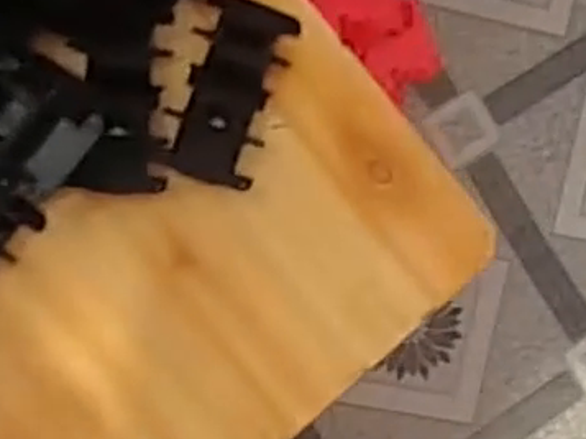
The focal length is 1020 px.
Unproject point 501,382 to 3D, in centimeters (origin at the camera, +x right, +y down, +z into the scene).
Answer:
(27.3, 21.3, 131.6)

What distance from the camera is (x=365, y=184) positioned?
77.7cm

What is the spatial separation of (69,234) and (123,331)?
0.079 meters

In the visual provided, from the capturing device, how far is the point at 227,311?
29.66 inches

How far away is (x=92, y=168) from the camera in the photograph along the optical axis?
0.740m

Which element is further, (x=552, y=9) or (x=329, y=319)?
(x=552, y=9)

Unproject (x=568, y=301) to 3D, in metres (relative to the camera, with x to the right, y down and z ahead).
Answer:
(0.368, 0.109, 1.344)

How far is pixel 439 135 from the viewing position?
1360 mm

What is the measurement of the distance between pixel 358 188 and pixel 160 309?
0.174 m

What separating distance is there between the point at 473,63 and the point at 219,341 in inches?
30.27

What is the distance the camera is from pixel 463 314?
1.327 m

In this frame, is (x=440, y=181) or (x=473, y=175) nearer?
(x=440, y=181)

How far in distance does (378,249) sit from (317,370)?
10.2 cm

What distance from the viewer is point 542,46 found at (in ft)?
4.607

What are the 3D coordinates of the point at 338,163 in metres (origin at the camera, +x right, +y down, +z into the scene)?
(0.035, -0.041, 0.776)

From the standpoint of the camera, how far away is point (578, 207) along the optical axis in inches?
53.65

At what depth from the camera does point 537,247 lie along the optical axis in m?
1.346

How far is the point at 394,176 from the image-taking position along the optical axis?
30.80 inches

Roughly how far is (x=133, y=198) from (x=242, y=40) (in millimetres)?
139

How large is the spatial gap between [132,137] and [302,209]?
13.4 cm
